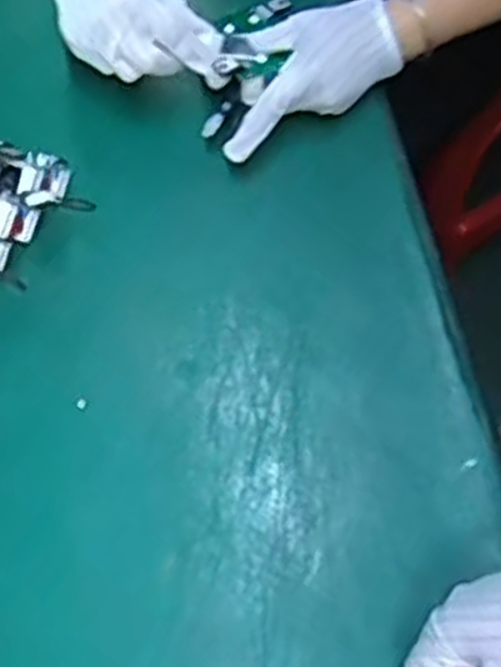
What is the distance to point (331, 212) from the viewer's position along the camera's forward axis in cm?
73.7

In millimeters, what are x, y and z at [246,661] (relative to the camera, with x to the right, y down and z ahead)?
(-1, 210, 655)

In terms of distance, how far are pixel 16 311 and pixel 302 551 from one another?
0.272 metres

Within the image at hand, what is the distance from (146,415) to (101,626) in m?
0.140

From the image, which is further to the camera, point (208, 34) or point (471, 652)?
point (208, 34)

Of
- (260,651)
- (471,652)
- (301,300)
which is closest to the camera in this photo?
(471,652)

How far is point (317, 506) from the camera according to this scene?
682mm

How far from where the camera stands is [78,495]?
0.685 metres

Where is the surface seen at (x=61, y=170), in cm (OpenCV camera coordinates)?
(-14.8, -12.8, 74.1)

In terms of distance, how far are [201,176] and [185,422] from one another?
0.193 m

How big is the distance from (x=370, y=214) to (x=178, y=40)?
201mm

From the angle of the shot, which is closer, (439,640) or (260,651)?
(439,640)

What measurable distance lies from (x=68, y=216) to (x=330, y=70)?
23.6cm

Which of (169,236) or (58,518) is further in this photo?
(169,236)

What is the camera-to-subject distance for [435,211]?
4.422 ft

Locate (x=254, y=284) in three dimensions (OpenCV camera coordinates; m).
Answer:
(0.003, -0.038, 0.730)

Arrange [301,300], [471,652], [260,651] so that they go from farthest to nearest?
1. [301,300]
2. [260,651]
3. [471,652]

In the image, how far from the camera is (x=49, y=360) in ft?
2.349

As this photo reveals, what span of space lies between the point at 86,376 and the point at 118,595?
0.498 feet

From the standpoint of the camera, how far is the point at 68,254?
2.442ft

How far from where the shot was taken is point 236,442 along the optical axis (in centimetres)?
69.7

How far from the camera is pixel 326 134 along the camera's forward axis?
2.454ft

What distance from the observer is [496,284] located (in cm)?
141.6
